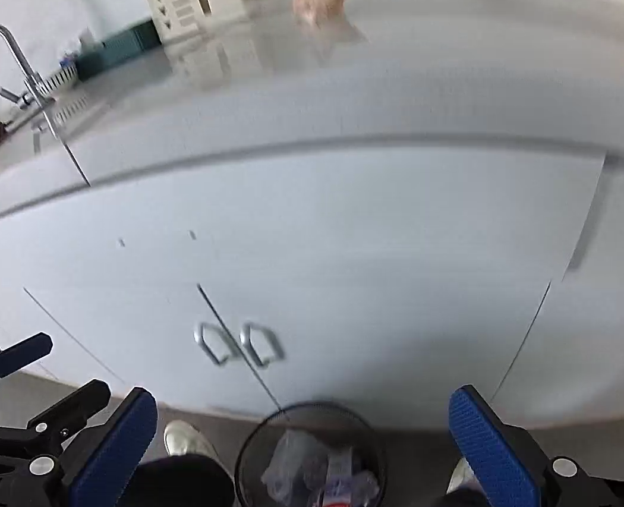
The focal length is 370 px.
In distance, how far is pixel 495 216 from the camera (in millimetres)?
269

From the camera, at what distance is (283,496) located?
536 millimetres

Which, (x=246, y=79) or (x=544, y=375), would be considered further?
(x=544, y=375)

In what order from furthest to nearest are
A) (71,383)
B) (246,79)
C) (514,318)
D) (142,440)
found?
(71,383)
(514,318)
(246,79)
(142,440)

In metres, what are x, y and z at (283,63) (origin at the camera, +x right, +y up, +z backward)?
(-0.021, 0.149, -0.258)

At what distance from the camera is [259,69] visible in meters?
0.260

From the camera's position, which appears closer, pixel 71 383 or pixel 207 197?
pixel 207 197

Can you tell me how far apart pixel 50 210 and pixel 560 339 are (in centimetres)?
65.3

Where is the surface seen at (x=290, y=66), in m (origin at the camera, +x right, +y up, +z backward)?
(-0.014, 0.139, -0.247)

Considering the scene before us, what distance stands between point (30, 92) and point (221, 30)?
0.568 m

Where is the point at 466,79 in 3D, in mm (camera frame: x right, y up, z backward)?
(95, 108, -192)

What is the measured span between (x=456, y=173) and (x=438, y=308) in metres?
0.182

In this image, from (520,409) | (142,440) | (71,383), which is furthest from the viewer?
(71,383)

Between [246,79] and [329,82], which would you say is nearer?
[329,82]

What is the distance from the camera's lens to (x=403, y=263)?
334 millimetres

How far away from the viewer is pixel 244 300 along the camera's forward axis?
430 mm

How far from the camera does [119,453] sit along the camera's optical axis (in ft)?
0.256

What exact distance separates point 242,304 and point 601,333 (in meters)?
0.488

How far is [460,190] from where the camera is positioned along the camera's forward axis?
0.258 meters

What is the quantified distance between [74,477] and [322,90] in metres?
0.229

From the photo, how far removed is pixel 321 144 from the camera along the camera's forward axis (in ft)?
0.812

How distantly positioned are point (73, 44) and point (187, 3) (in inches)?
16.06

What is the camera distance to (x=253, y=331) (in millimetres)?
486
